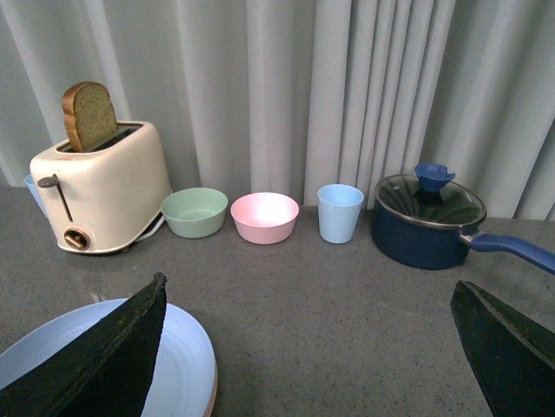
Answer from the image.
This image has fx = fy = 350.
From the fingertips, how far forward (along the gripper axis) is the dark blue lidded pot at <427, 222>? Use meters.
Still 0.337 meters.

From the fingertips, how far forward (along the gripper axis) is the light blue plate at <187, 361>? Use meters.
Still 0.161 meters.

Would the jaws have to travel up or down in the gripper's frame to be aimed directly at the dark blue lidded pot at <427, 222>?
Shift down.

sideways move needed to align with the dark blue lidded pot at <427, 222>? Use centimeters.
20.1 centimeters right, roughly.

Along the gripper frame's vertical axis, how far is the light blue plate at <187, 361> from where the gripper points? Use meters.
Move 0.251 meters down.

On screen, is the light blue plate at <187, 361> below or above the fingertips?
The light blue plate at <187, 361> appears below the fingertips in the shot.

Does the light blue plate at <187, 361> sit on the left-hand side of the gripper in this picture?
yes

